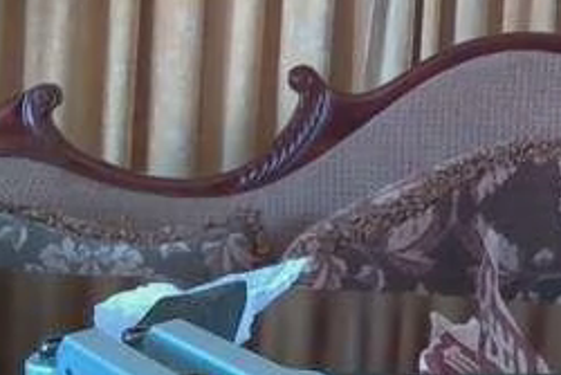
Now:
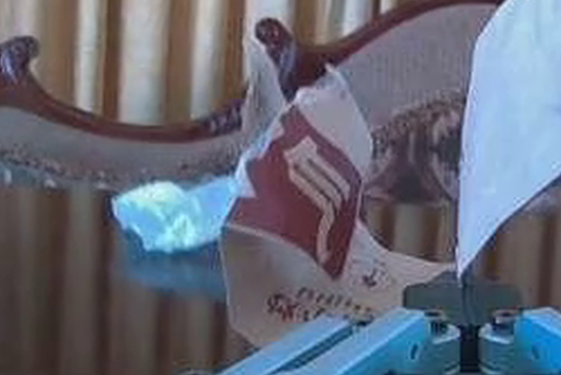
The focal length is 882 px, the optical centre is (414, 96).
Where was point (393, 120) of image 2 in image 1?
[435, 176]
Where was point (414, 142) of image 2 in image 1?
[457, 201]
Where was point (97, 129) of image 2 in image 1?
[121, 182]
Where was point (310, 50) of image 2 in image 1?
[347, 99]
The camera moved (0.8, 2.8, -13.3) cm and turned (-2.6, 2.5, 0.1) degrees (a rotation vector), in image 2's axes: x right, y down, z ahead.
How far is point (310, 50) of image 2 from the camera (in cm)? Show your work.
Match in image 1: (347, 99)
Lens distortion: small
Without the rotation = (347, 99) rotated by (2.6, -2.5, -0.1) degrees = (308, 59)
Shift in y = 59 - 50 = 9 px, too small to triangulate
Estimated depth: about 206.7 cm
